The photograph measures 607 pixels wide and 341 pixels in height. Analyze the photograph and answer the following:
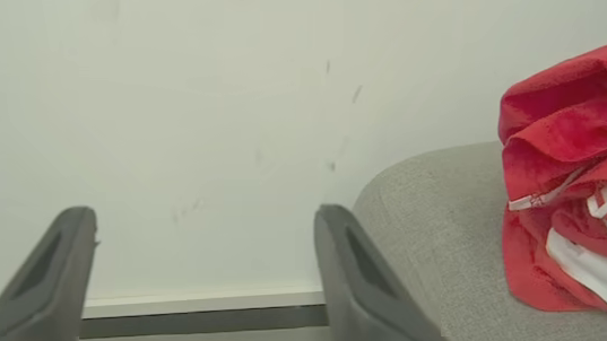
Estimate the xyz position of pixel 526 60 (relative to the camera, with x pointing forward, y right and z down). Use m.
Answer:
(0.663, 0.249, -0.124)

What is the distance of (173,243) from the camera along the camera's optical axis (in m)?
0.724

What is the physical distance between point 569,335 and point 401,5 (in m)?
0.417

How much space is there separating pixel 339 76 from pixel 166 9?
0.690 feet

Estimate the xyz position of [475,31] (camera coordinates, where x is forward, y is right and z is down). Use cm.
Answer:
(64.5, 18.8, -15.4)

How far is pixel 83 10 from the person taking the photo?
598 millimetres

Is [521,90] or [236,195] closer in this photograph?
[521,90]

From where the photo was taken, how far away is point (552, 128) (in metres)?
0.321

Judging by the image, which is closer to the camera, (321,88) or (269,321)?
(321,88)

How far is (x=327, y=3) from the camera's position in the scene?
619 mm

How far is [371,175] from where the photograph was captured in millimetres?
706

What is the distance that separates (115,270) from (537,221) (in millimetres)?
556

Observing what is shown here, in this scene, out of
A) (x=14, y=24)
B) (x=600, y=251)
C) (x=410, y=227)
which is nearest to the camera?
(x=600, y=251)

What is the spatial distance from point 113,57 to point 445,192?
39.7 cm

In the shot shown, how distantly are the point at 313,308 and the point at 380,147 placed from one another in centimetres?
25.3

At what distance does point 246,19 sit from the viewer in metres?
0.618

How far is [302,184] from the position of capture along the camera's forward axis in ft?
2.312

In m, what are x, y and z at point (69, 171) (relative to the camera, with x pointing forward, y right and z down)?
(0.671, -0.298, -0.001)

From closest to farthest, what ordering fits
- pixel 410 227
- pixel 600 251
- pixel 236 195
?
pixel 600 251 < pixel 410 227 < pixel 236 195

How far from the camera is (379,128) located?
68.3 cm

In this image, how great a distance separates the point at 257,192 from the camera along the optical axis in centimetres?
70.4

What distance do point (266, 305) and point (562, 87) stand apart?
0.528 meters
